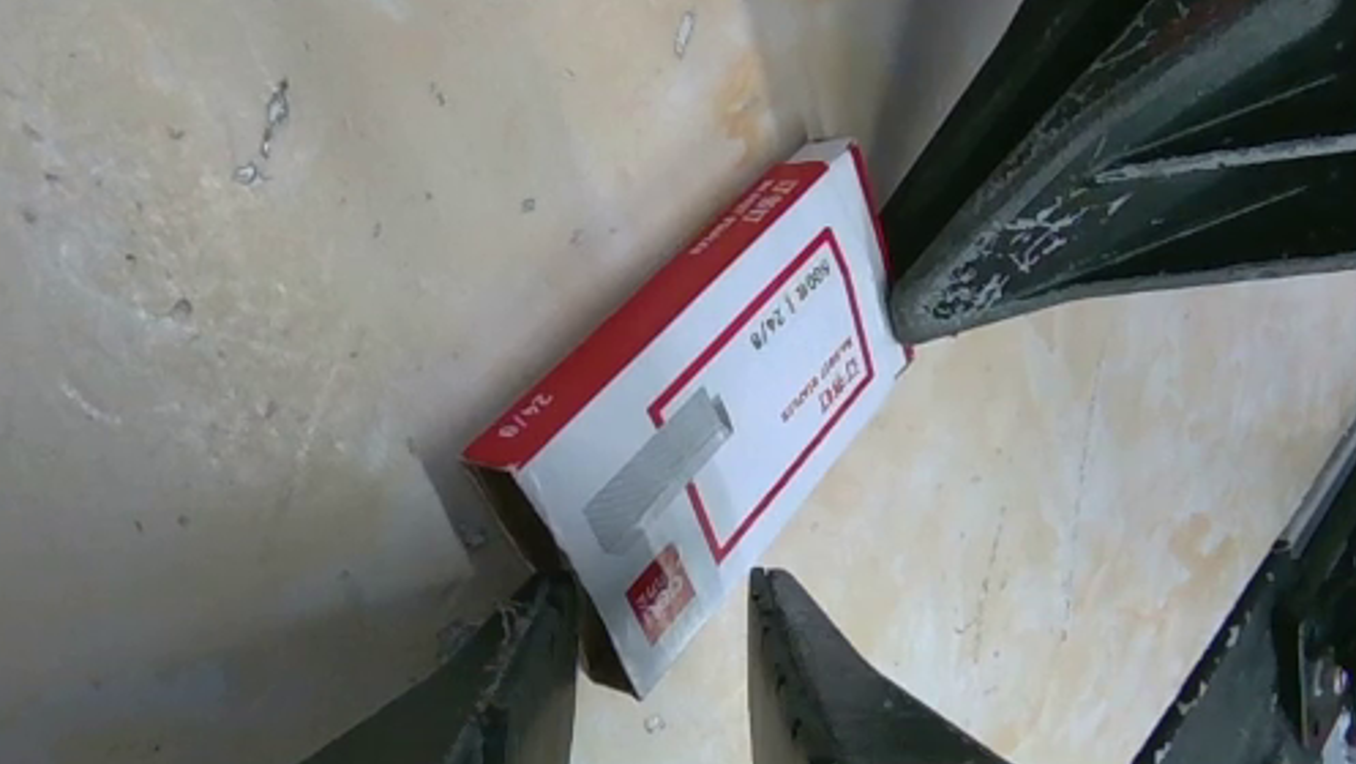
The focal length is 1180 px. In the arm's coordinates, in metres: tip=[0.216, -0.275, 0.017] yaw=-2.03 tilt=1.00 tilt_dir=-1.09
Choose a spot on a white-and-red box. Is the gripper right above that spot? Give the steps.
White-and-red box: at (653, 459)
Where the gripper would land: (651, 597)
Offset right in the image ≈ 0.000 m
Offset up in the image ≈ 0.018 m
Image right, in the arm's axes = (cos(yaw), sin(yaw)) = (cos(-2.03), sin(-2.03)) = (-0.443, -0.896)
Image up, in the arm's axes = (-sin(yaw), cos(yaw)) = (0.896, -0.443)
Move = offset right × image right + offset up × image up = 0.000 × (-0.443, -0.896) + 0.018 × (0.896, -0.443) = (0.016, -0.008) m
Goal = tip + move = (0.216, -0.275) + (0.016, -0.008) = (0.232, -0.283) m
Length of the move = √(0.016² + (-0.008)²) = 0.018 m
Lined up (within 0.02 m)? 0.018 < 0.02, so yes
